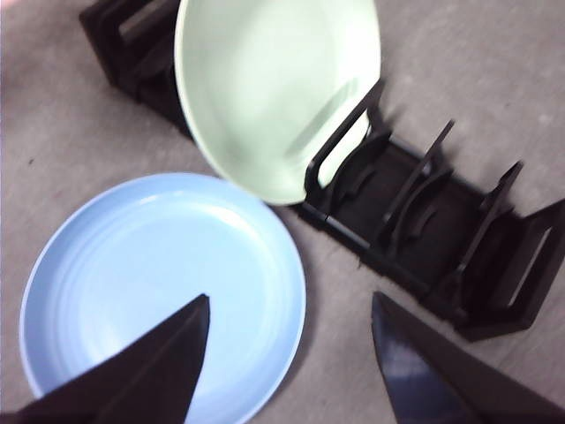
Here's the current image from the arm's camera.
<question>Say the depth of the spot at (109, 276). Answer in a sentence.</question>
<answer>It's about 0.310 metres away.</answer>
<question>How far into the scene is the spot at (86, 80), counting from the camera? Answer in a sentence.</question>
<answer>It's 0.390 metres away.</answer>
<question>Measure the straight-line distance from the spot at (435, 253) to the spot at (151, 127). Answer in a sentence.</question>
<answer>I'd say 0.280 metres.</answer>
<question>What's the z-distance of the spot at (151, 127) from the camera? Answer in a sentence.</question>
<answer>It's 0.374 metres away.</answer>
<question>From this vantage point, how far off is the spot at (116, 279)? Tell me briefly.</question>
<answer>0.310 metres or so.</answer>
